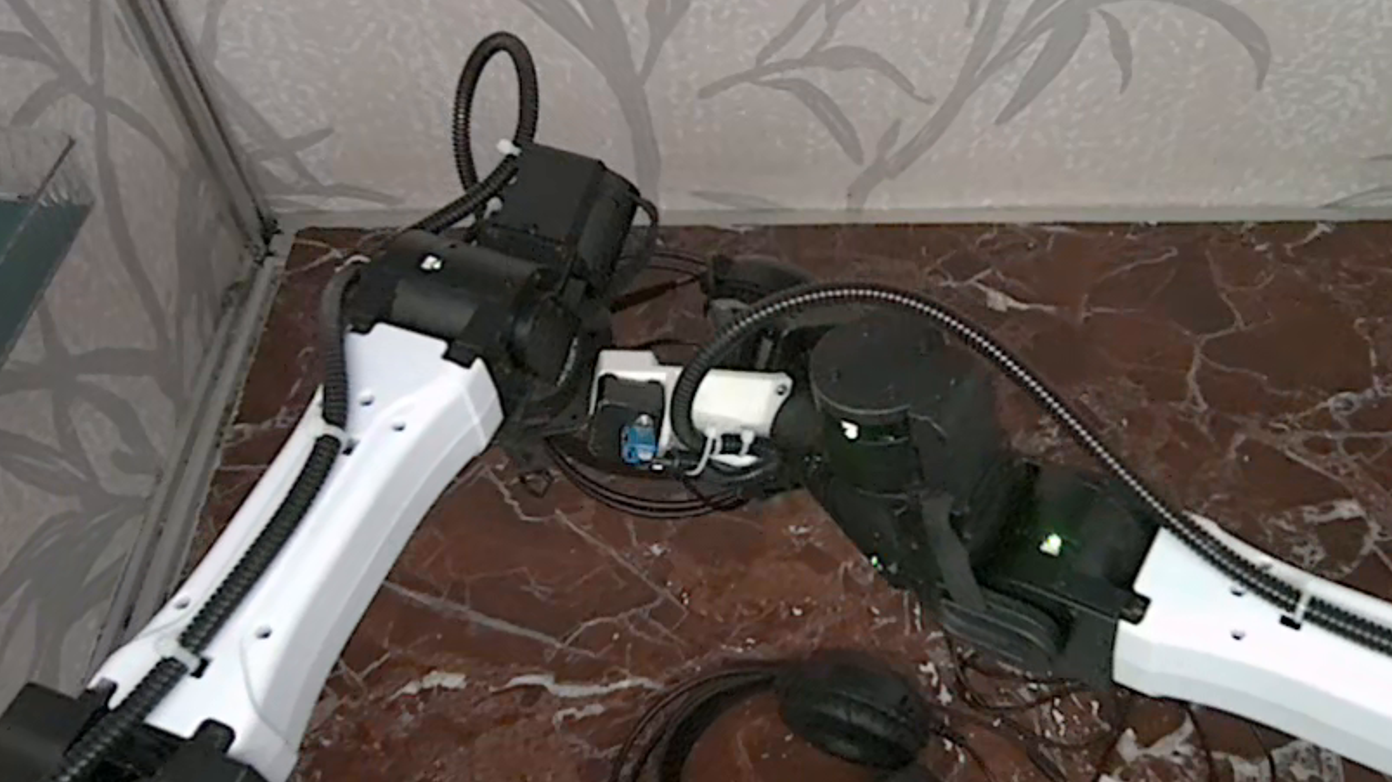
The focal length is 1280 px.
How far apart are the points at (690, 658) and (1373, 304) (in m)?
0.704
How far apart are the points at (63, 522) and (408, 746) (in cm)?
32.8
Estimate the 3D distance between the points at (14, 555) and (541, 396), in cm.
55.0
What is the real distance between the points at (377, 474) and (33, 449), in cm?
60.4
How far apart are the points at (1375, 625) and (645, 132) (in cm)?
87.5
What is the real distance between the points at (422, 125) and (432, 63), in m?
0.078
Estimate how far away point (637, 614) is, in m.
0.973
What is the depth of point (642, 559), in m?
1.004
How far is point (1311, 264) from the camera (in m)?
1.209
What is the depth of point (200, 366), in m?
1.189
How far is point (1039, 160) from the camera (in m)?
1.233
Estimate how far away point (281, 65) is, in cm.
113.2
